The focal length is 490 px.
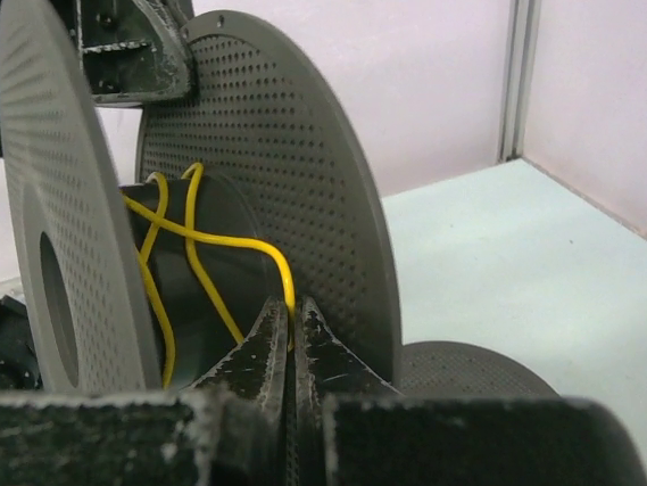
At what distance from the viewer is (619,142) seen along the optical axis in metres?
0.682

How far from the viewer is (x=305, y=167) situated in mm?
141

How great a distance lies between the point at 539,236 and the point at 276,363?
663 millimetres

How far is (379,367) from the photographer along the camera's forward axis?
13.0cm

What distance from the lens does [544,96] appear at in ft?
2.608

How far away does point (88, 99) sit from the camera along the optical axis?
0.108 metres

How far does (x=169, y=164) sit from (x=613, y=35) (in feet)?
2.145

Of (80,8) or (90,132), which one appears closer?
(90,132)

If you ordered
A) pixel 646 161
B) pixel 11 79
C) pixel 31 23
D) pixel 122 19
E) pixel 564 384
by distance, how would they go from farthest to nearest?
1. pixel 646 161
2. pixel 564 384
3. pixel 122 19
4. pixel 11 79
5. pixel 31 23

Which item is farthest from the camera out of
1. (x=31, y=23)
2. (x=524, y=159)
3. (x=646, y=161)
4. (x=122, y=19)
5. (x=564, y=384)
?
(x=524, y=159)

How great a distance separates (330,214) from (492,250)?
0.575m

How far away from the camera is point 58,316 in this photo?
0.189m

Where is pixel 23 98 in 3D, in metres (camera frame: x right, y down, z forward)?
(-0.095, -0.046, 0.149)

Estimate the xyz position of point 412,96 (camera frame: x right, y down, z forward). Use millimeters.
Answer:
(140, -234, 794)

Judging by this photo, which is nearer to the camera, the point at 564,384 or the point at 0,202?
the point at 564,384

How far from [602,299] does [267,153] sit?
1.788 feet

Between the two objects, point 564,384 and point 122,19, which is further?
point 564,384

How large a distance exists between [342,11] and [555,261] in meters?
0.440

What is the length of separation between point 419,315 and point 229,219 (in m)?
0.445

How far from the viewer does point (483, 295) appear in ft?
1.973

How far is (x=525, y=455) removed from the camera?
0.107ft

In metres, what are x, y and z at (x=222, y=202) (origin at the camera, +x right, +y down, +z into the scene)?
(-0.037, -0.015, 0.177)

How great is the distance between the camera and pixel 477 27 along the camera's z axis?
768mm
